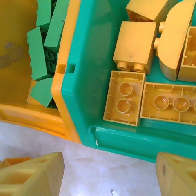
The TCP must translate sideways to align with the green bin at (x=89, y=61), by 1.5 cm left.
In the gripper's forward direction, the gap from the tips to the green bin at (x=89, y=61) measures 4.6 cm.
